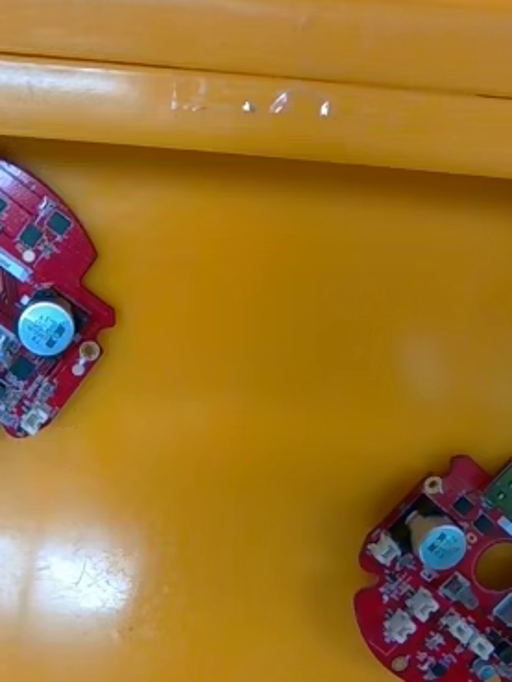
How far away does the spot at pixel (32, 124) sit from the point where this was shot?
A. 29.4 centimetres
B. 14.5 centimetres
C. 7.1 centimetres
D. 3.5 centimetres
B.
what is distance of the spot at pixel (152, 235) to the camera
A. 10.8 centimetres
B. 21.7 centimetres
B.
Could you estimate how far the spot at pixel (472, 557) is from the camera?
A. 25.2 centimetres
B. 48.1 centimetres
A.
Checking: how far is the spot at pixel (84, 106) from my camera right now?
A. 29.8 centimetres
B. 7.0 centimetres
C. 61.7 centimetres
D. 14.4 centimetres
D.
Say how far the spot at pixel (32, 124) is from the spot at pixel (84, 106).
1.1 centimetres
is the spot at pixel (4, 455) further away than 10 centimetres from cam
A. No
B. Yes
B.
